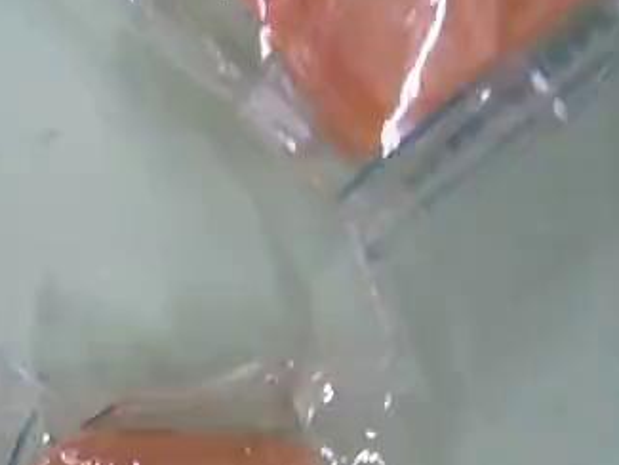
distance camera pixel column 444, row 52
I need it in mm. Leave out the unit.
149

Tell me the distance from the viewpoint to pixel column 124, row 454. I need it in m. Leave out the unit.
0.154

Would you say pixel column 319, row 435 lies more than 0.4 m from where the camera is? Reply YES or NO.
NO

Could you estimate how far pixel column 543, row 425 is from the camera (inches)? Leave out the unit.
7.9

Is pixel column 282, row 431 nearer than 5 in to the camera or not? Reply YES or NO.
NO

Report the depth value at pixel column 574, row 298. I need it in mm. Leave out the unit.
197

